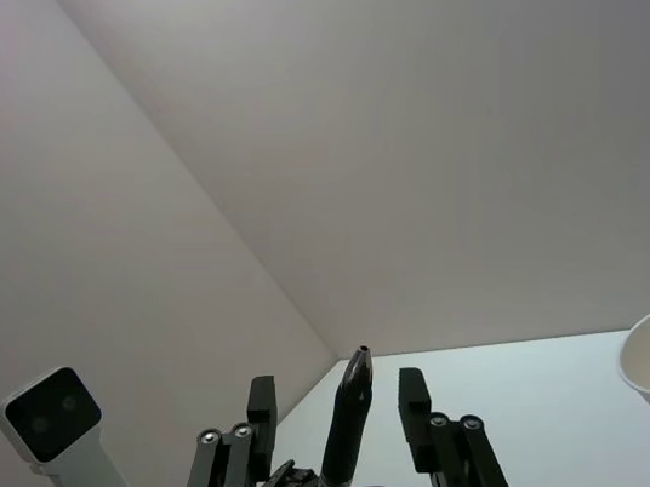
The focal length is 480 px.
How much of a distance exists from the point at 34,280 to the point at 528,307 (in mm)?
651

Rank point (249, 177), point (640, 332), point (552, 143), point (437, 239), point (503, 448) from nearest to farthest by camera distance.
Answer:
point (640, 332) → point (552, 143) → point (503, 448) → point (437, 239) → point (249, 177)

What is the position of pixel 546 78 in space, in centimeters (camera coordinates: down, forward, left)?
(-13.3, 38.2, -17.7)

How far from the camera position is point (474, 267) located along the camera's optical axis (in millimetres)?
568

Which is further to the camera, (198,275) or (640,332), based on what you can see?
(198,275)

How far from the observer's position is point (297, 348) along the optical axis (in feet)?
2.88

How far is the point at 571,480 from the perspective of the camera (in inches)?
14.85

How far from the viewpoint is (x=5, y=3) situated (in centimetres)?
71.6

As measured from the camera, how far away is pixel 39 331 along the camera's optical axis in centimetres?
65.3

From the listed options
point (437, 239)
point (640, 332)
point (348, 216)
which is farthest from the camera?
point (348, 216)

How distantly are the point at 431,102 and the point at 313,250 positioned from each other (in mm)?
361

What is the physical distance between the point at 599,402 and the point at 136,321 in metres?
0.62

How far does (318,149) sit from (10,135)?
17.75 inches

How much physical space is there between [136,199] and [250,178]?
0.19 meters

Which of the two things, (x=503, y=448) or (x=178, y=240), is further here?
(x=178, y=240)

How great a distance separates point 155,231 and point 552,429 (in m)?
0.62

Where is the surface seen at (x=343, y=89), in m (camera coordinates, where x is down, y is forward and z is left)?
(-0.169, 0.524, -0.020)

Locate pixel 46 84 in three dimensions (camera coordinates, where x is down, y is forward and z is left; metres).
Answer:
(-0.243, 0.726, 0.424)

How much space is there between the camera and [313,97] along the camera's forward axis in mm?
561

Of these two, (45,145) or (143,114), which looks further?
(143,114)

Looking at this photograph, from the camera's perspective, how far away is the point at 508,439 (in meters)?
0.46

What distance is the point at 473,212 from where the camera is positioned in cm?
51.8

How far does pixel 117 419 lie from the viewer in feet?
2.24
